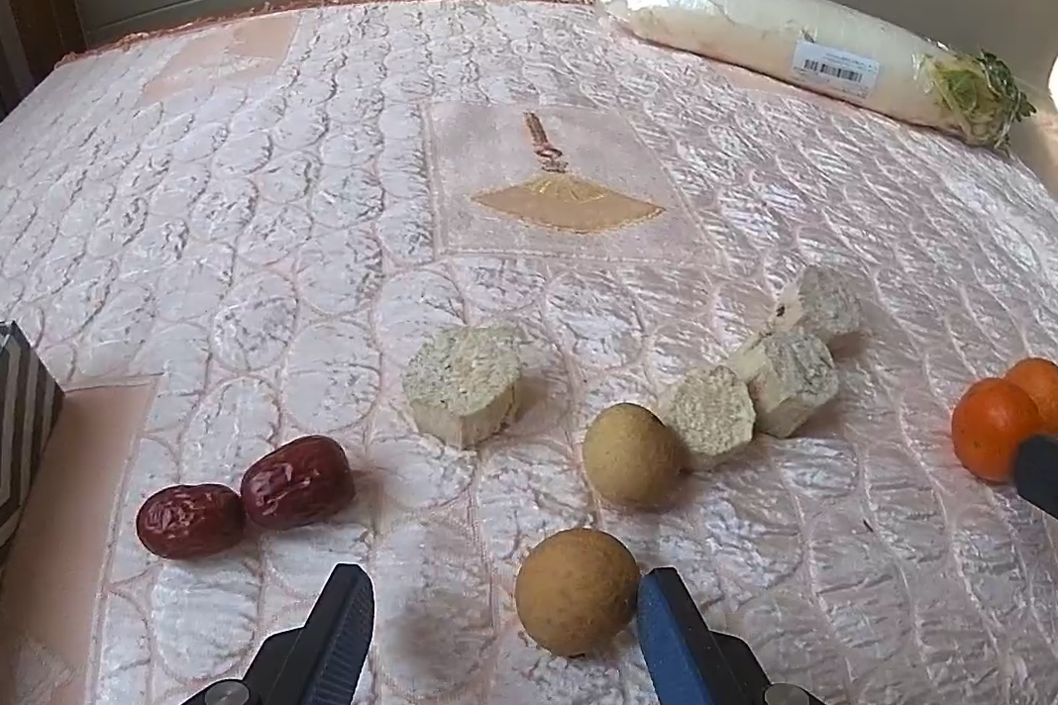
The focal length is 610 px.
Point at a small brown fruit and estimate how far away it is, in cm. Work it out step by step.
Position in the image: (579, 578)
Edge pixels: (527, 632), (625, 547)
Apparent size = √((625 - 527)² + (632 - 547)²) = 130 px
Actual size ≈ 2.7 cm
Depth = focal length · actual size / apparent size = 610 · 2.7 / 130 = 12.7 cm
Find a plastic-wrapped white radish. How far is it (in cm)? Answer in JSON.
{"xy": [798, 38], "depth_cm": 29.7}
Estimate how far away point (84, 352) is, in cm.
17.8
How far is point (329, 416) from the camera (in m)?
0.166
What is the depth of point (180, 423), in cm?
16.2
